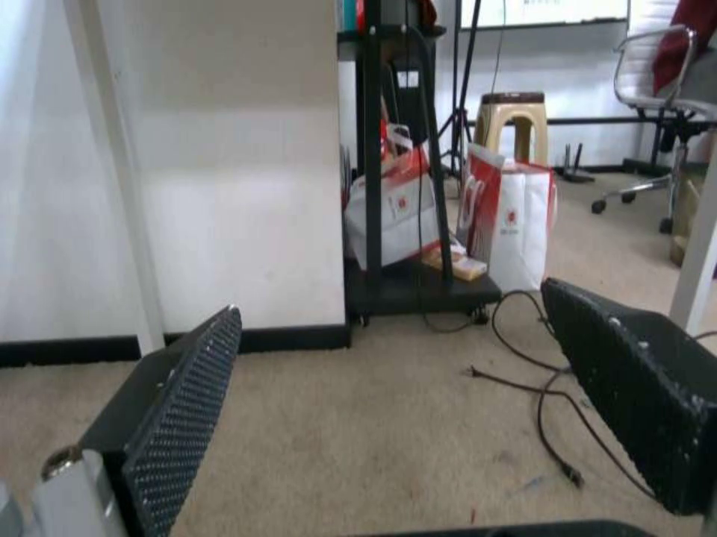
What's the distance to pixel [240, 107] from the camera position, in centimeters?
75.1 cm
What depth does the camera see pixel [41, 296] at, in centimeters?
83.5 cm
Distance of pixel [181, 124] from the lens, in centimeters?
75.4 cm
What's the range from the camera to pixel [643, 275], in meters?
1.255 m
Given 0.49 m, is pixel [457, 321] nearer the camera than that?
nope
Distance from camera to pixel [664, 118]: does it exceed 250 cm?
nope
